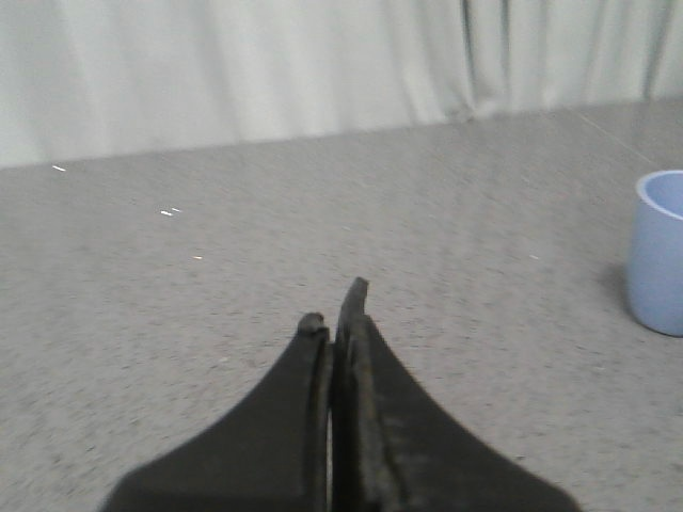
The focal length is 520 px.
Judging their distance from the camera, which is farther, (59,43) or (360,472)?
(59,43)

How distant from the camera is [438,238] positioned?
522mm

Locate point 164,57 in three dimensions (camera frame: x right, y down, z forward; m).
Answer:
(-0.225, -0.222, 0.667)

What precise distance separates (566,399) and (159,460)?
13.63 inches

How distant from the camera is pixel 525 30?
718mm

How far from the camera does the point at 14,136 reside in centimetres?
69.9

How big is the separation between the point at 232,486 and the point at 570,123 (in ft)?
2.581

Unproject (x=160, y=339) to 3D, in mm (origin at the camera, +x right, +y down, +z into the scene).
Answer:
(-146, 86, 422)

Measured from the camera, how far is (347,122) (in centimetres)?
75.8

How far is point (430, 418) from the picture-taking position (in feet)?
0.253

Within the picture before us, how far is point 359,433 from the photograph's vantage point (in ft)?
0.252

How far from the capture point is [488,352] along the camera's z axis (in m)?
0.391

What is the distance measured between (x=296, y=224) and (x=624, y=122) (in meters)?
0.500

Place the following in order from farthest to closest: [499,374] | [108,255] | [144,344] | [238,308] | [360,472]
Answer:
[108,255] → [238,308] → [144,344] → [499,374] → [360,472]

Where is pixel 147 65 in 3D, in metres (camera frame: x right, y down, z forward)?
(-0.247, -0.212, 0.670)

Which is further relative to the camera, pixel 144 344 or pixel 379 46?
pixel 379 46

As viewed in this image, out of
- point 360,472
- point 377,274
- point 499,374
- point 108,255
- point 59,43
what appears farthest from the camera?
point 59,43

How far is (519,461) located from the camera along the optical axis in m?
0.316

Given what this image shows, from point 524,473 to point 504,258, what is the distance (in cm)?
44.3

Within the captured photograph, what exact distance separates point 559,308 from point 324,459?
15.46 inches

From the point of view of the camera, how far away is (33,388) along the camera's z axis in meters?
0.386

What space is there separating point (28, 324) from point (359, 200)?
342 mm

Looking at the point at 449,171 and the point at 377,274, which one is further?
the point at 449,171
